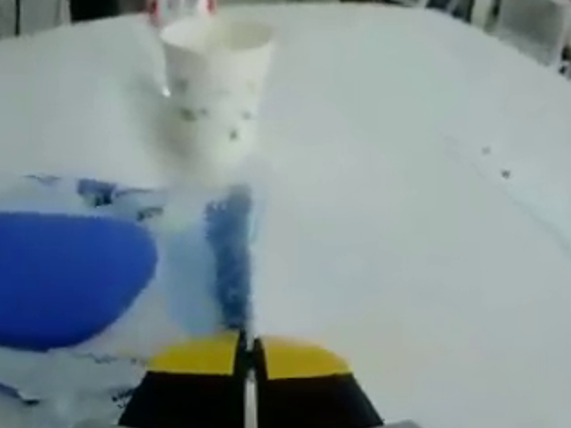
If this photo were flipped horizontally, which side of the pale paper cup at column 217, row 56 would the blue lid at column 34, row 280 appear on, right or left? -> Right.
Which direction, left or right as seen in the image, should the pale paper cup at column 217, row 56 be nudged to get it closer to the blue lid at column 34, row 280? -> Left.
